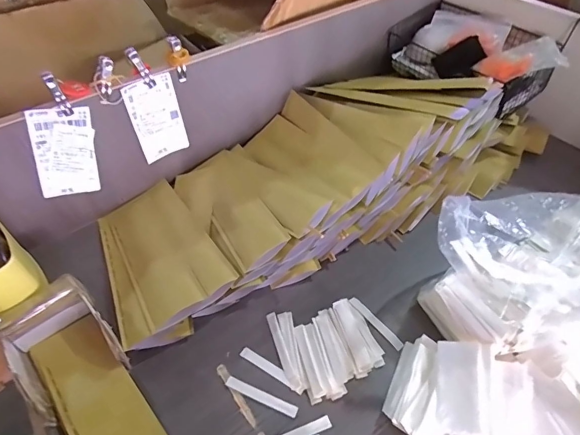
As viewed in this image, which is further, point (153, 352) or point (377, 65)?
point (377, 65)

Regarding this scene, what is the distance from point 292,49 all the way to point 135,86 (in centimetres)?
25.2

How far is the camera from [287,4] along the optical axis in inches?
26.39

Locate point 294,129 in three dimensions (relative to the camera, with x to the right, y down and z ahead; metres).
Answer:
(0.008, -0.154, 0.704)

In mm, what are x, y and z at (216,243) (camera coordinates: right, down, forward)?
(-107, 38, 576)

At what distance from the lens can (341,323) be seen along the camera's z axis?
513 mm

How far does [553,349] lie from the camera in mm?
423

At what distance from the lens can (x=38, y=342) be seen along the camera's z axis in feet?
1.667

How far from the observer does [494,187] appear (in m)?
0.679

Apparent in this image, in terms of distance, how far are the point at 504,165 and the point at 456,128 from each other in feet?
0.557

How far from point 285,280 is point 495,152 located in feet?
1.453

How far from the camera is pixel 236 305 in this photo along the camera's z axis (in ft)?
1.768

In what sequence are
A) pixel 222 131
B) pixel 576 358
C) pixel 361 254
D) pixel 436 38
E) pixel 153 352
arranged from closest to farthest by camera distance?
pixel 576 358 < pixel 153 352 < pixel 361 254 < pixel 222 131 < pixel 436 38

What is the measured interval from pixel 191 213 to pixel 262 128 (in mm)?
224

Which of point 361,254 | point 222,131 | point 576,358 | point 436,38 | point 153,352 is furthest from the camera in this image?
point 436,38

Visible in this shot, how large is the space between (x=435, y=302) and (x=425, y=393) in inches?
4.59

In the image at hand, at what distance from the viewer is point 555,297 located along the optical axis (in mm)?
440

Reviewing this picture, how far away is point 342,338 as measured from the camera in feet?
1.634

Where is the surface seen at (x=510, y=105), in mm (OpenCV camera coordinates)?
(381, -193, 689)

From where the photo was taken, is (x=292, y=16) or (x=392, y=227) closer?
(x=392, y=227)

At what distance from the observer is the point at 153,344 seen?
50.1cm

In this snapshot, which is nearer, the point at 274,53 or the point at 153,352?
the point at 153,352

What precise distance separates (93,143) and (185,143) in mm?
141
